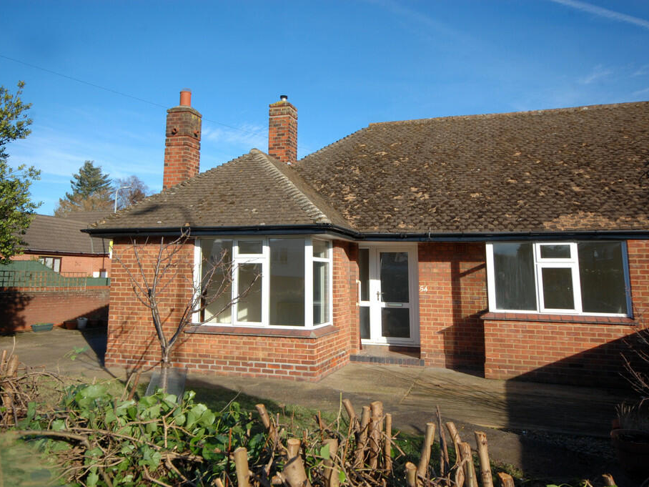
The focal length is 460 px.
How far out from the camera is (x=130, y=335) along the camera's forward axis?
28.5 feet

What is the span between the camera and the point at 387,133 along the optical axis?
45.2ft

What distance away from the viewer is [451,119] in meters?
13.8

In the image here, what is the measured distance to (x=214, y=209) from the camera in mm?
8766

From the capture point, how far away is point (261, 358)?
7.93m

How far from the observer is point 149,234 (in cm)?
863

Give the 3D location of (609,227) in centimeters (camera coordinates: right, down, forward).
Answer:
(474, -27, 782)

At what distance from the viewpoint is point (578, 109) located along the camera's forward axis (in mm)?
12915

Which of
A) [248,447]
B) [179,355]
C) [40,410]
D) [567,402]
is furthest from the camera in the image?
[179,355]

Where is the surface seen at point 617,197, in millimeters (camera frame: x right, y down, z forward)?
(5352, -851, 8587)

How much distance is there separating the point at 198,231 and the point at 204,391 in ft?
9.42

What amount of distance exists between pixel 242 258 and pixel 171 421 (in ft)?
16.9

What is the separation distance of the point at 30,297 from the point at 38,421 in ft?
49.5

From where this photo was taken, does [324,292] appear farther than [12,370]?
Yes

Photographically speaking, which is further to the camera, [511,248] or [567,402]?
[511,248]

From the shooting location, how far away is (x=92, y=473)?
2.93 m

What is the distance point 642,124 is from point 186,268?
11.2m

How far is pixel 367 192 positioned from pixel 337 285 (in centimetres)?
260

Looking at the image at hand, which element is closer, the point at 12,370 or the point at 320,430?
the point at 320,430

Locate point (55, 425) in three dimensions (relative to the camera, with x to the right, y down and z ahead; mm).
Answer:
(-1864, 1262, 3125)

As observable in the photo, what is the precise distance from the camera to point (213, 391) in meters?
6.85

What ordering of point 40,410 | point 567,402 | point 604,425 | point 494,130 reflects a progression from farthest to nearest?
point 494,130 > point 567,402 > point 604,425 > point 40,410

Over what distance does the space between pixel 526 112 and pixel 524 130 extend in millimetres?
1393
